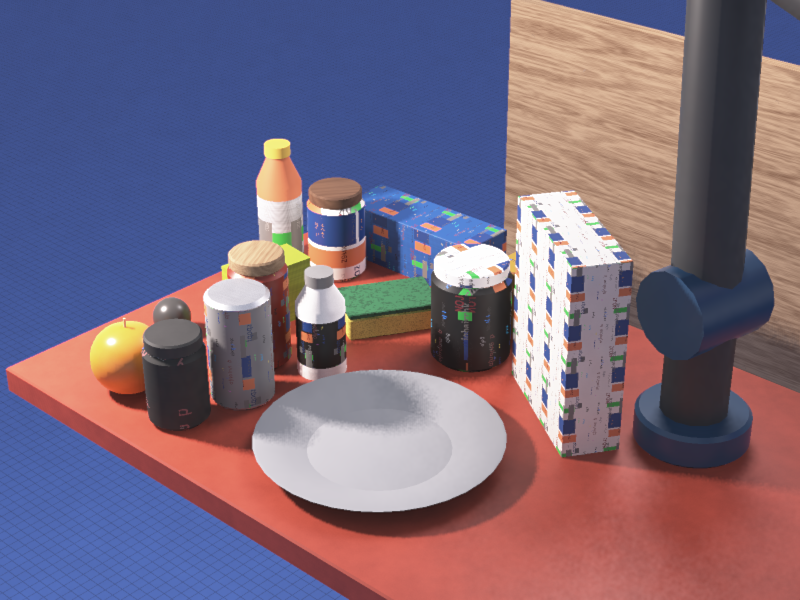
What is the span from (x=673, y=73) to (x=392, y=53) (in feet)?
9.46

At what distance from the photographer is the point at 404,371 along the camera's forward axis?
5.058ft

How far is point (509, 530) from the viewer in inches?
52.57

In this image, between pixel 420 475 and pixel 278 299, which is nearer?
pixel 420 475

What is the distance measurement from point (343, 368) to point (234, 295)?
0.16 metres

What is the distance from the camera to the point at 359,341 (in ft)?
5.36

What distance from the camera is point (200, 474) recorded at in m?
1.41

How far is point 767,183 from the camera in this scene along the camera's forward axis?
6.146 ft

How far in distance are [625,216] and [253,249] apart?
0.69 m

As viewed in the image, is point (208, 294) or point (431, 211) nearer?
point (208, 294)

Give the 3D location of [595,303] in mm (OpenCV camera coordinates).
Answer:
(179, 3, 1360)

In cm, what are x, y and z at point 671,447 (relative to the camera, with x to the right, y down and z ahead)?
(25.8, 14.0, 141.1)

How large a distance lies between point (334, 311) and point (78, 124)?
2855 millimetres

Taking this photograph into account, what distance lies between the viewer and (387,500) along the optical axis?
1355 mm

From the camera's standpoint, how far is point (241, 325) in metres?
1.46

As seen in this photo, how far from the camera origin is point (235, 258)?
60.08 inches

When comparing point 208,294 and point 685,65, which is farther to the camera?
point 208,294

